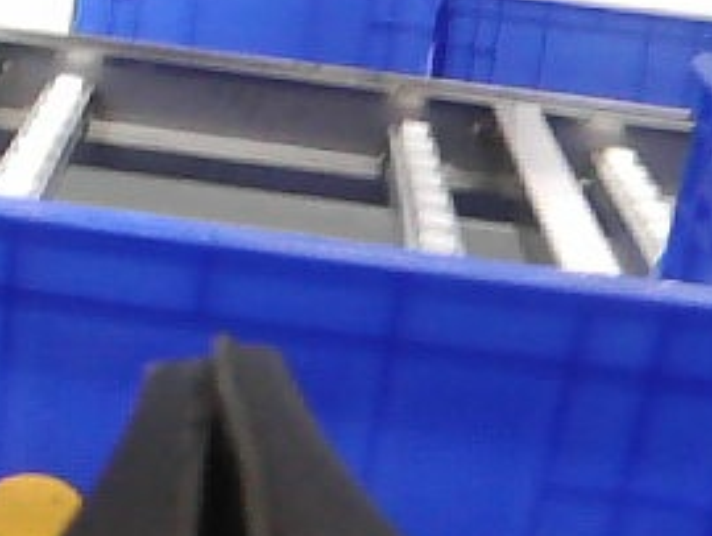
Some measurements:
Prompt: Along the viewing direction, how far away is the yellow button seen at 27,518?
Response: ~42.0 centimeters

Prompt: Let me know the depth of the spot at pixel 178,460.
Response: ~9.5 centimeters

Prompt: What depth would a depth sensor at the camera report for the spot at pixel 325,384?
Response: ~46.3 centimeters

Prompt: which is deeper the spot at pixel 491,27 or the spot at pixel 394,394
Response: the spot at pixel 491,27

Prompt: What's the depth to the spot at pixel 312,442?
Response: ~9.9 centimeters

